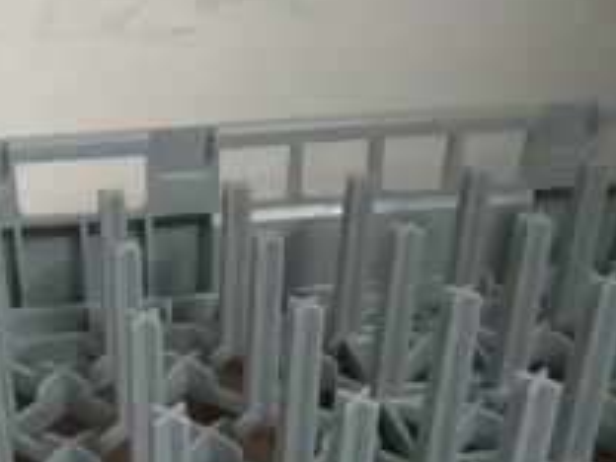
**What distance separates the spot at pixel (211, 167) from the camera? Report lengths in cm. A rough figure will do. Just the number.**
47

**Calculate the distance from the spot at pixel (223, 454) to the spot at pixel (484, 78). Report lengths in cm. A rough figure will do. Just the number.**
37

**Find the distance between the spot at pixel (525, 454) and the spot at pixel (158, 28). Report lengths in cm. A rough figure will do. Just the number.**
37

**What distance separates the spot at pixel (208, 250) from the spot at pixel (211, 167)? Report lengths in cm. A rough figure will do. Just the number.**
4

